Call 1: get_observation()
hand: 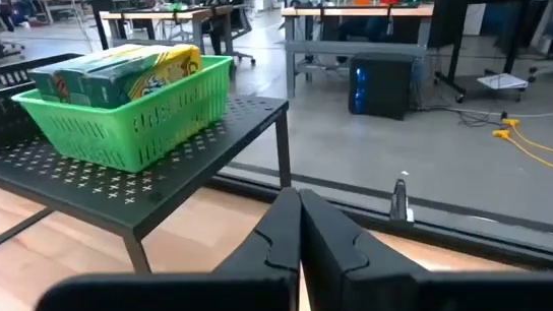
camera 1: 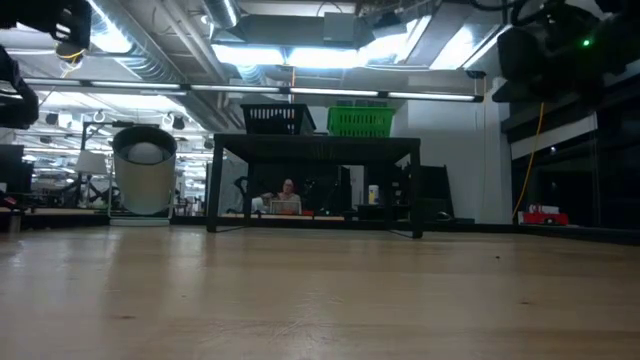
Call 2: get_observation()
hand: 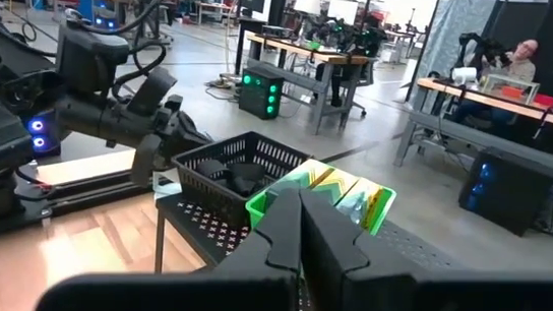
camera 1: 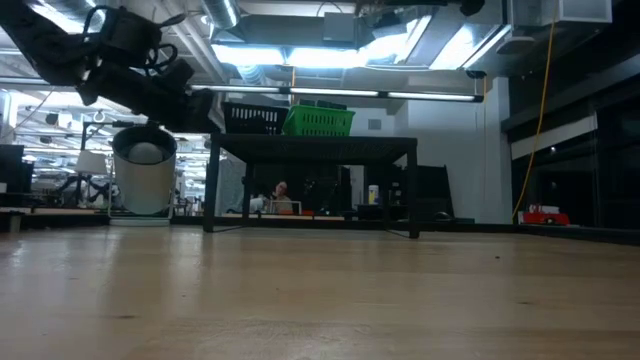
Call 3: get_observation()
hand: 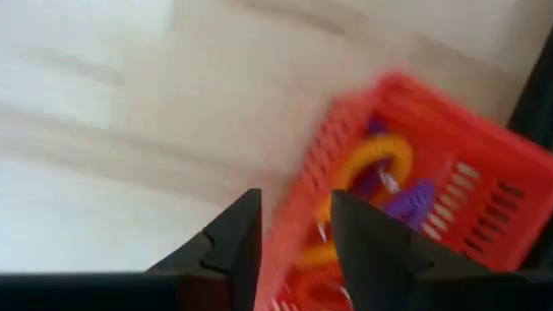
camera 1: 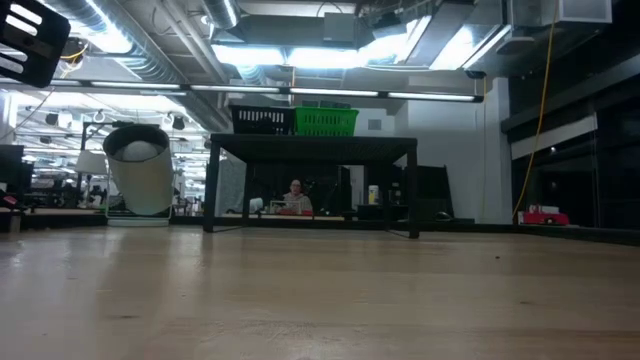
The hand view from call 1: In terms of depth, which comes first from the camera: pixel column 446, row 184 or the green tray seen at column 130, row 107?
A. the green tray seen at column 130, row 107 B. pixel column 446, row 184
A
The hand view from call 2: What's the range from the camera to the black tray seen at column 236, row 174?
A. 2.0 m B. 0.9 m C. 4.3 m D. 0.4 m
D
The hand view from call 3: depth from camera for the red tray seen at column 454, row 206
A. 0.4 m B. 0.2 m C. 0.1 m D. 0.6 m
B
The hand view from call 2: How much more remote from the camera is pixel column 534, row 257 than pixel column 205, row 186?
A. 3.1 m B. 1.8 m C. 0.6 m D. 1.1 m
B
